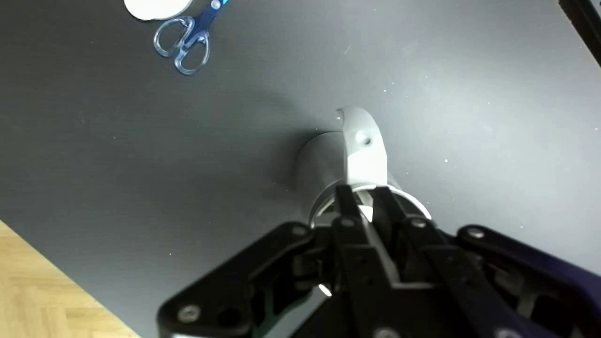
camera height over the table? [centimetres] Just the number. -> 43.3
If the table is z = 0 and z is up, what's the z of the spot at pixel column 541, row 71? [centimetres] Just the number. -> 0.0
